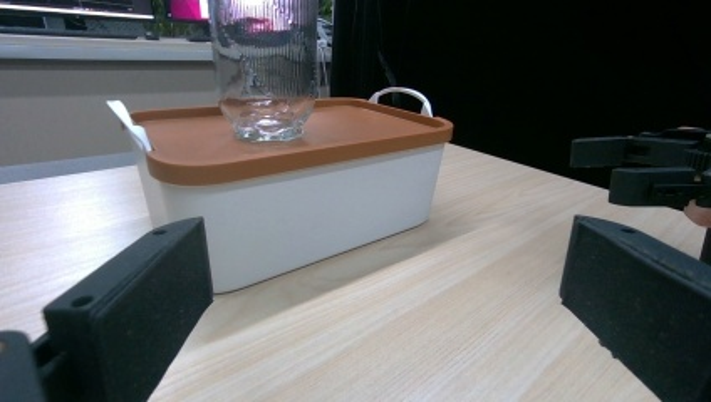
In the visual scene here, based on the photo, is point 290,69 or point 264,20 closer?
point 264,20

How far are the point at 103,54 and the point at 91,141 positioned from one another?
330 millimetres

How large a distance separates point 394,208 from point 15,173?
61.82 inches

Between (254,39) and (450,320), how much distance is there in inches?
9.19

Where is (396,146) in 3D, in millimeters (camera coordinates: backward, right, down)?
(-288, 32, -43)

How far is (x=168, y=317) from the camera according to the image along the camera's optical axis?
7.5 centimetres

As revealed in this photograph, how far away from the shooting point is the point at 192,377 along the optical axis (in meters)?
0.193

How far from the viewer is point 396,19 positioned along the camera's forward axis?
4.718 ft

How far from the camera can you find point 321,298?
0.844 ft

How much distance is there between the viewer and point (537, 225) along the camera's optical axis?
0.382 meters

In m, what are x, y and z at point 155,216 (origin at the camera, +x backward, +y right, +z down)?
(-0.287, -0.158, 0.012)

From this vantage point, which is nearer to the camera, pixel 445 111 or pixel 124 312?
pixel 124 312

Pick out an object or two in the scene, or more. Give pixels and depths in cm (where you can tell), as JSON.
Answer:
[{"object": "orange lid", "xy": [352, 129], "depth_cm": 33.1}, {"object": "white box", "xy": [302, 205], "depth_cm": 26.0}, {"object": "clear glass jar", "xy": [265, 76]}]

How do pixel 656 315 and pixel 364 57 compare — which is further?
pixel 364 57

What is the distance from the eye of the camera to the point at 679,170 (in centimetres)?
21.6

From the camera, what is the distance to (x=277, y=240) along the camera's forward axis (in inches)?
10.19

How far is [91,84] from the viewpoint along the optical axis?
1.302m
